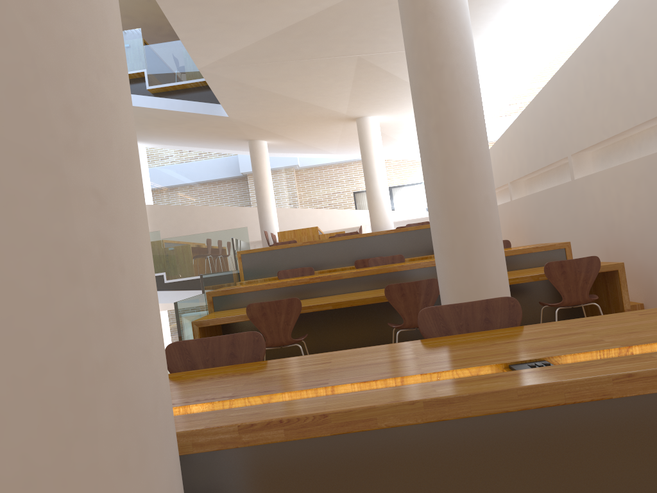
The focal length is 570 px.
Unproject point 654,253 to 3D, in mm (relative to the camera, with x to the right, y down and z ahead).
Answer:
(2621, 54, 4580)

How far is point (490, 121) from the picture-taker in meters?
9.05

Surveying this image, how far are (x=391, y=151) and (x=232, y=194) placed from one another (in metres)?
4.34

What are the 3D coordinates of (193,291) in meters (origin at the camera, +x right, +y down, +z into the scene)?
(-2.47, 0.82, 10.41)

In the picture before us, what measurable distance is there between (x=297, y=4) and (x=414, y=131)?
22.2 ft

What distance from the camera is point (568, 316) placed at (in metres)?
4.84

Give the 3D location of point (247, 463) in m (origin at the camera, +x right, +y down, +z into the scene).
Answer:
(-0.17, 0.46, 1.20)

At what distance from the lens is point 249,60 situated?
7.01 metres

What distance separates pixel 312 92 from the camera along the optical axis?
8723 millimetres

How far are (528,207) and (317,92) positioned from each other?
3568 mm

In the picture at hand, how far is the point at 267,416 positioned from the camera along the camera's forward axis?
3.99ft

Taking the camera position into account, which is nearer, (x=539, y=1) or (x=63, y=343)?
(x=63, y=343)

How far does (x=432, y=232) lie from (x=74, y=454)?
9.85 feet

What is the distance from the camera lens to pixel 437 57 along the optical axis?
3425mm

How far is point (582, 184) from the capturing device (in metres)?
5.73

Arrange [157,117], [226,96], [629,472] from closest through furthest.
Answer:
[629,472] → [226,96] → [157,117]

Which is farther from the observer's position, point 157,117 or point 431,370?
point 157,117

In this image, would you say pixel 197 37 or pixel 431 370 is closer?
pixel 431 370

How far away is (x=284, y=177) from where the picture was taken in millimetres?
15111

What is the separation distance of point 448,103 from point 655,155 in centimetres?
204

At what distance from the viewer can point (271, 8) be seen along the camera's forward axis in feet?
18.0

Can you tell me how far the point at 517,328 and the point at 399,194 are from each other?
13.3m

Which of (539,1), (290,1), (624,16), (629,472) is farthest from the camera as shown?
(539,1)
